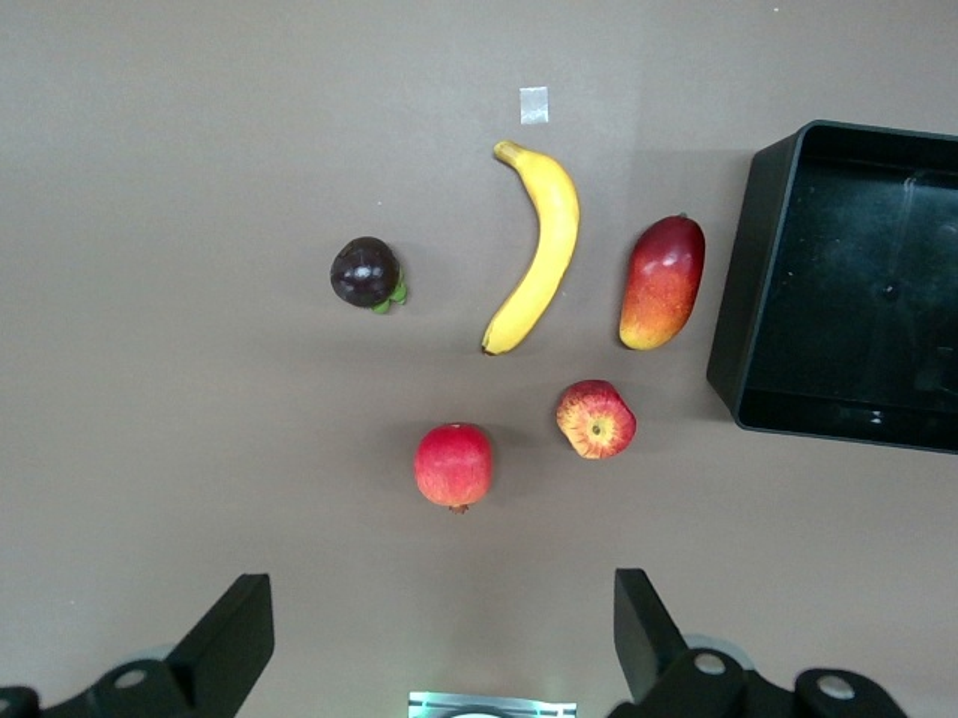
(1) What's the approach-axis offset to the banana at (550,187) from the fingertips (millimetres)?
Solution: Approximately 347 millimetres.
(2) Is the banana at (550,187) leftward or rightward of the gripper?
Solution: Going by the photo, right.
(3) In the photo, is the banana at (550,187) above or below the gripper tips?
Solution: The banana at (550,187) appears above the gripper tips in the photo.
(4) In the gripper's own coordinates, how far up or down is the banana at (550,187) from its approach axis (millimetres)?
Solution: Move the gripper 184 millimetres up.
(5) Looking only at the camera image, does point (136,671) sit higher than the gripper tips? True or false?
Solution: False.
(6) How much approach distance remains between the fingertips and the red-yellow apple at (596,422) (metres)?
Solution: 0.352 metres along the approach axis.
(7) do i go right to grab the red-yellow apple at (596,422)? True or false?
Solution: true
